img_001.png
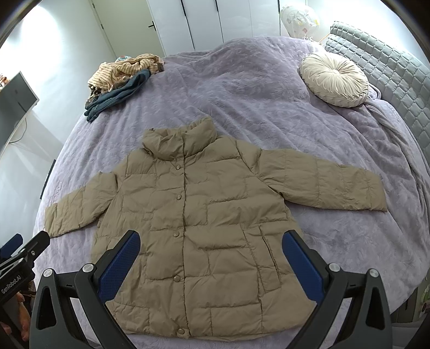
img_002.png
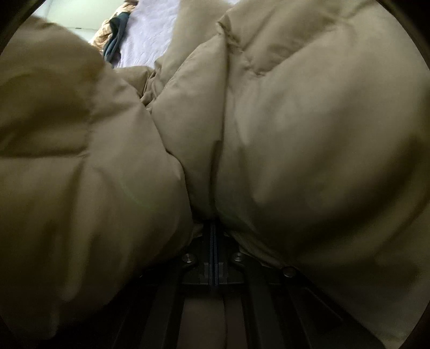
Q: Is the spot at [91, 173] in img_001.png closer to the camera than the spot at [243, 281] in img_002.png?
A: No.
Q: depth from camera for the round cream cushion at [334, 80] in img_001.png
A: Around 20.1 inches.
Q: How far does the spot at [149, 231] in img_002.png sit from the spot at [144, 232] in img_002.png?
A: Around 0.1 inches.
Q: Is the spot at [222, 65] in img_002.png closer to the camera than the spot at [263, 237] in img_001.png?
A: Yes.
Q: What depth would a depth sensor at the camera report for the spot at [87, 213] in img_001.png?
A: Around 16.4 inches.
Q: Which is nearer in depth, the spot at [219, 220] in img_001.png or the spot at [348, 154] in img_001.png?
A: The spot at [219, 220] in img_001.png.
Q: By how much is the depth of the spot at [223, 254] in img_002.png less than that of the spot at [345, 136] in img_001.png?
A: 16.2 inches.
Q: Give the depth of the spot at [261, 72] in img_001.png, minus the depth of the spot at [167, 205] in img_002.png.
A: 22.5 inches.
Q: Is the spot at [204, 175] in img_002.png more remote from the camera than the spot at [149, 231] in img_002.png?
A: Yes.
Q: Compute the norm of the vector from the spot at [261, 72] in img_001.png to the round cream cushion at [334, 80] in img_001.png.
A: Around 13.5 inches.
